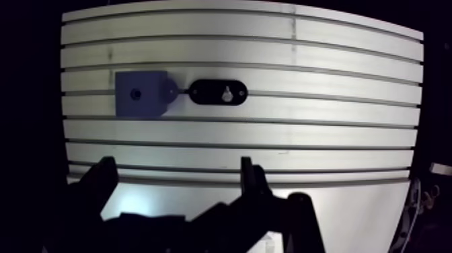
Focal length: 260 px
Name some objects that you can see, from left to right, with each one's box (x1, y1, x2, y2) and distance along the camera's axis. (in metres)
purple plastic block: [115, 71, 178, 118], 0.407 m
black oval plate: [188, 79, 248, 106], 0.452 m

